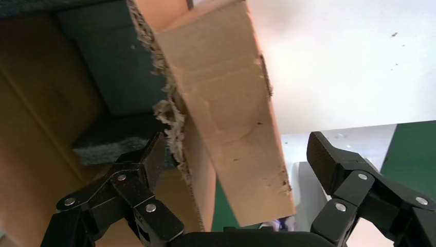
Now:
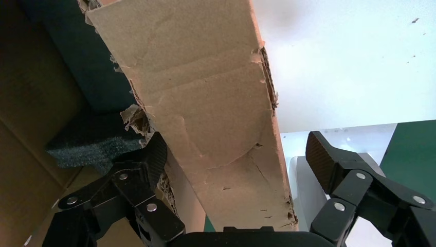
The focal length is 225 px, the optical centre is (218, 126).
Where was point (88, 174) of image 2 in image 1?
[105, 173]
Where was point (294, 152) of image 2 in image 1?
[296, 157]
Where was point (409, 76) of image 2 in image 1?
[393, 83]
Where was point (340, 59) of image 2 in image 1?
[332, 68]
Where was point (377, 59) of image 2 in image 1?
[364, 67]
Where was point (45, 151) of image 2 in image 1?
[71, 150]
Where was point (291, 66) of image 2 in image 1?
[289, 74]
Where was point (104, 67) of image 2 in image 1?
[125, 76]
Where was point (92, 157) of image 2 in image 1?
[112, 155]
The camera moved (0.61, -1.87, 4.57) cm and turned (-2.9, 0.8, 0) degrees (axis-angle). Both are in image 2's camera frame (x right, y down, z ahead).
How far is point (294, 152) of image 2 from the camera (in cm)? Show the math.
Same point in image 1: (296, 157)
Lens distortion: small
Corrected for the turn = (296, 157) rotated by (2.9, -0.8, 0) degrees = (292, 145)
Parallax in y = 145 - 152 = -7 px, too small to triangulate
Depth ~ 93.2 cm
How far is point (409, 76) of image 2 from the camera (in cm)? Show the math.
Same point in image 1: (393, 83)
Lens distortion: small
Corrected for the turn = (393, 83) rotated by (2.9, -0.8, 0) degrees = (390, 72)
Parallax in x = 390 - 409 = -19 px
Pixels from centre = 390 - 218 = 172 px
Depth = (focal length * move right - pixels from centre * move ahead) / parallax = (225 * 0.61 - 172 * 4.57) / (-19) = (137.25 - 786.04) / (-19) = -648.79 / (-19) = 34.1 cm
